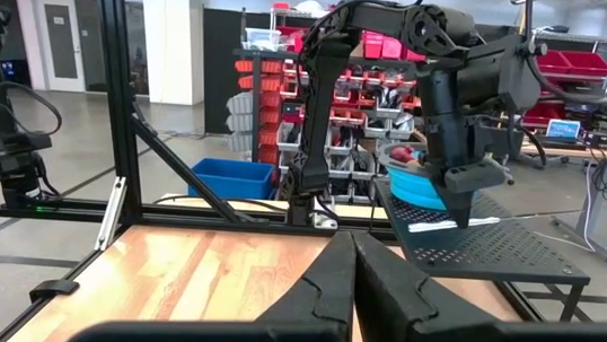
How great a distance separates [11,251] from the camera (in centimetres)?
212.7

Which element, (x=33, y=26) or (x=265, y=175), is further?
(x=33, y=26)

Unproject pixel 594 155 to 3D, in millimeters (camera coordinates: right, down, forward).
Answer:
(1792, -98, 2161)

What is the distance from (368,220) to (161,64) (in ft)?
16.231

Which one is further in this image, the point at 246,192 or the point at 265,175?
the point at 265,175

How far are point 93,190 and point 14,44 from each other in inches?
137.00

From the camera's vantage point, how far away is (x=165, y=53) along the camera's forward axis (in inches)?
196.46

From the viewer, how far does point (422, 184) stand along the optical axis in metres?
0.563

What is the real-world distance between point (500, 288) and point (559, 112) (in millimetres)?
4013

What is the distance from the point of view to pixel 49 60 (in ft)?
16.830

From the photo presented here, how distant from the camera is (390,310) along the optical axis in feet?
0.214

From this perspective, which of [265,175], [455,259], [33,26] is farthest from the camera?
[33,26]

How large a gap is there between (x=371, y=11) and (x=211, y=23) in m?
4.150

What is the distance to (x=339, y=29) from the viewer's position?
0.593 m

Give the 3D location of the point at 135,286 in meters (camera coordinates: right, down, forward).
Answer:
(-0.270, 0.186, 0.584)

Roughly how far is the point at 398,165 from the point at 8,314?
1.923 m

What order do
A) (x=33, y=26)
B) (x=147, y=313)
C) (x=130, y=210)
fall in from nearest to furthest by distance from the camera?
(x=147, y=313)
(x=130, y=210)
(x=33, y=26)

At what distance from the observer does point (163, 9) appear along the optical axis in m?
4.830

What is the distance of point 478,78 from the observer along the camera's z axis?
39.3 centimetres

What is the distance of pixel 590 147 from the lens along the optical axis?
2.263 metres

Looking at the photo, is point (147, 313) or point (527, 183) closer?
point (147, 313)

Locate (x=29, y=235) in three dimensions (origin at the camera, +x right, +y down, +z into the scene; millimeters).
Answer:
(-1728, 408, 2308)

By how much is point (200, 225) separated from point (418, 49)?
1.836 ft
